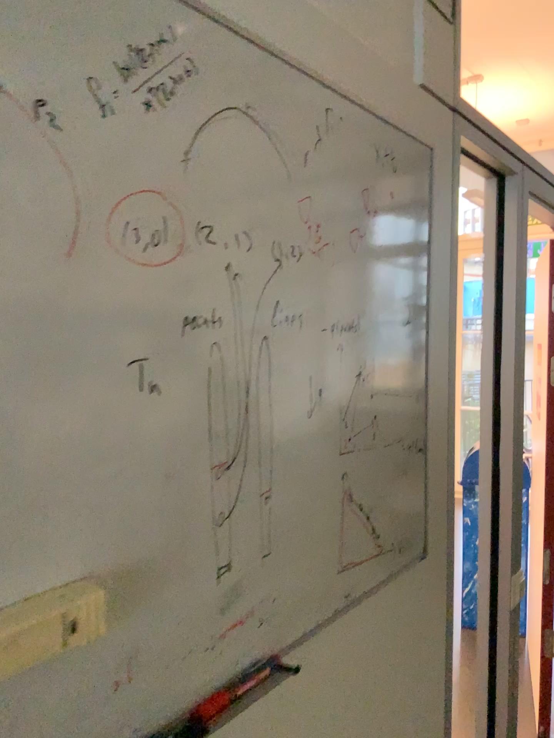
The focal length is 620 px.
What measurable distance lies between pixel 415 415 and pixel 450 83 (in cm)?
74

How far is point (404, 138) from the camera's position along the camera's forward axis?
3.42 ft

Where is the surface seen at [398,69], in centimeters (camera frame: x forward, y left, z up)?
(106, -21, 50)

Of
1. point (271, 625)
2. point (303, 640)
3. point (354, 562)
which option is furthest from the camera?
point (354, 562)

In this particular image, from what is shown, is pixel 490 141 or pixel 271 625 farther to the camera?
pixel 490 141

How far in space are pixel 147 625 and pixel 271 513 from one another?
212mm

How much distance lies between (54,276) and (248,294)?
25 centimetres

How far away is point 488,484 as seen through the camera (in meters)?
1.63

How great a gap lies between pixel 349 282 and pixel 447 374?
1.40 feet

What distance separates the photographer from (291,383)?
0.79 meters

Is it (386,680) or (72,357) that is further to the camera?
(386,680)

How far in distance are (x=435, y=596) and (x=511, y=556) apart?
516 millimetres

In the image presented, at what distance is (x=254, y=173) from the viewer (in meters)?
0.72

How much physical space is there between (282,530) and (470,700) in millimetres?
1262

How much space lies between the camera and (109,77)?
55cm

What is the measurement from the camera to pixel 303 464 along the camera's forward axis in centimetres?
82

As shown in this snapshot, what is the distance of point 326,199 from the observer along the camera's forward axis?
842 mm

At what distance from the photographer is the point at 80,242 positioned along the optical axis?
1.74 ft

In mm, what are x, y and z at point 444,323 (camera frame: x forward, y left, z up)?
(1210, -331, 75)

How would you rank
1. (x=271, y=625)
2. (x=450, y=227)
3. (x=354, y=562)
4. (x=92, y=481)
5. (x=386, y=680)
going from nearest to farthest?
(x=92, y=481) < (x=271, y=625) < (x=354, y=562) < (x=386, y=680) < (x=450, y=227)

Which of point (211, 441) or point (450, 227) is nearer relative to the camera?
point (211, 441)

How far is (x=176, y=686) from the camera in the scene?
0.64m

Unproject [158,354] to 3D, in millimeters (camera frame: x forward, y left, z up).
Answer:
(607, 116, 6)
